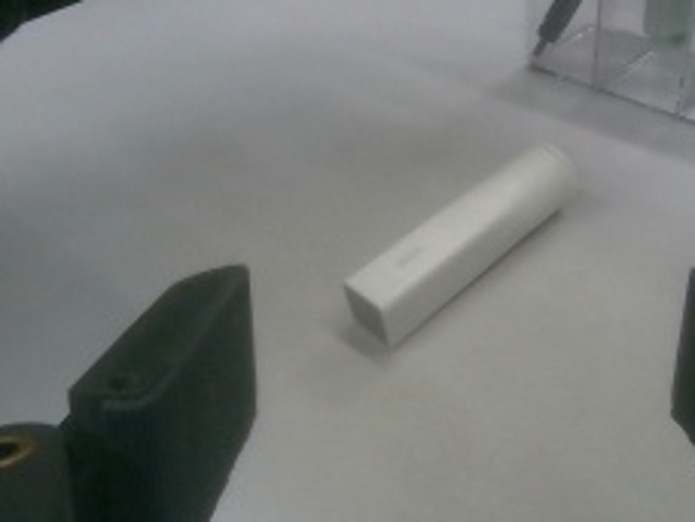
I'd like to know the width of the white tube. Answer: 0.025 metres
